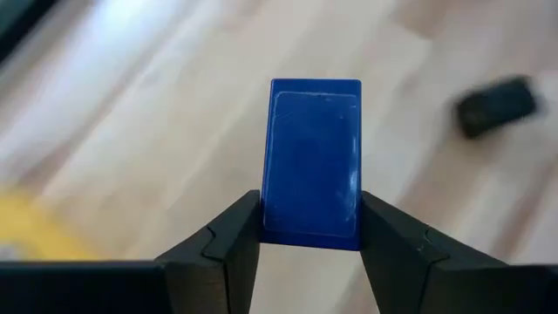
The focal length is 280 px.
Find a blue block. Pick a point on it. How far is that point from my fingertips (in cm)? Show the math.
Where the fingertips would meet: pixel (307, 209), depth ≈ 11.0 cm
Blue block: pixel (310, 188), depth ≈ 9.6 cm
Forward = object depth − fingertip depth = 9.6 − 11.0 = -1.4 cm
Right of the fingertips ≈ 0.0 cm
Down from the fingertips ≈ -0.9 cm
Straight-line distance = √(forward² + right² + down²) = √((-1.4)² + 0.0² + (-0.9)²) = 1.7 cm
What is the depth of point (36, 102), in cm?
21.9
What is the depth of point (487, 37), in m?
0.229
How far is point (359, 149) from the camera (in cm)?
9.8
